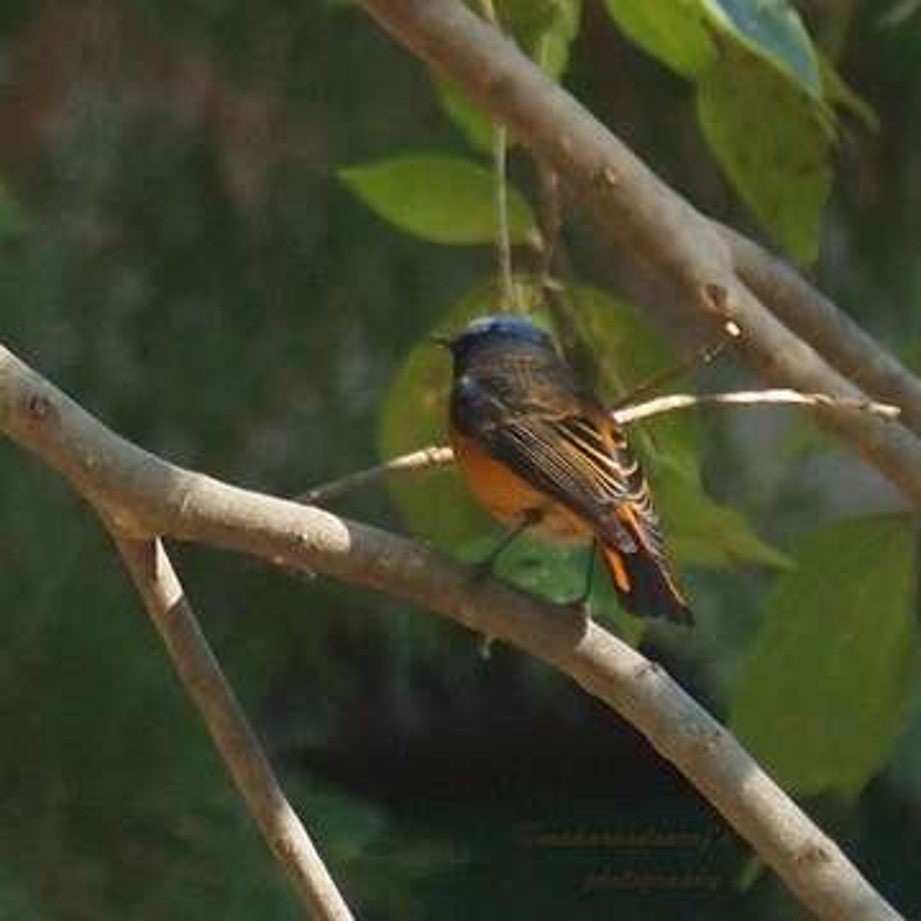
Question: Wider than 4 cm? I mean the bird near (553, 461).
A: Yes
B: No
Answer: A

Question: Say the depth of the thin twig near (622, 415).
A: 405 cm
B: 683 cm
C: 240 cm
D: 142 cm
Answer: D

